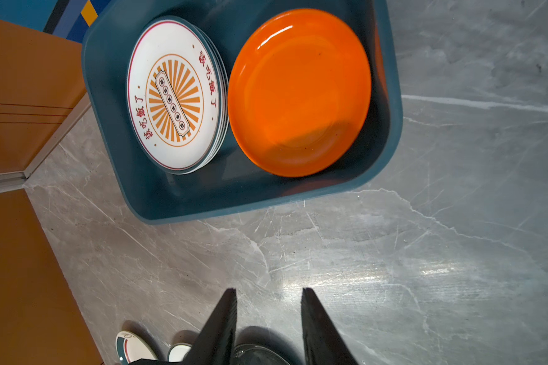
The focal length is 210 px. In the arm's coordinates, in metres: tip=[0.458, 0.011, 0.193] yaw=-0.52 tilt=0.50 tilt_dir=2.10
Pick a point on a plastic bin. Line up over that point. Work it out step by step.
Plastic bin: pixel (230, 186)
Going straight down, the gripper lands at: (330, 192)
Offset right in the picture ≈ -0.136 m
Offset up in the picture ≈ -0.005 m, ignoring height (the point only appears above the landing spot because of the viewpoint)
Picture right, in the arm's axes = (cos(yaw), sin(yaw)) = (cos(-0.52), sin(-0.52)) = (0.868, -0.497)
Picture up, in the arm's axes = (-sin(yaw), cos(yaw)) = (0.497, 0.868)
Move = offset right × picture right + offset up × picture up = -0.136 × (0.868, -0.497) + (-0.005) × (0.497, 0.868) = (-0.121, 0.063) m
New position = tip + move = (0.458, 0.011) + (-0.121, 0.063) = (0.337, 0.074) m
Distance to move = √((-0.121)² + 0.063²) = 0.136 m
Lined up already (within 0.02 m)? 0.136 ≥ 0.02, so no
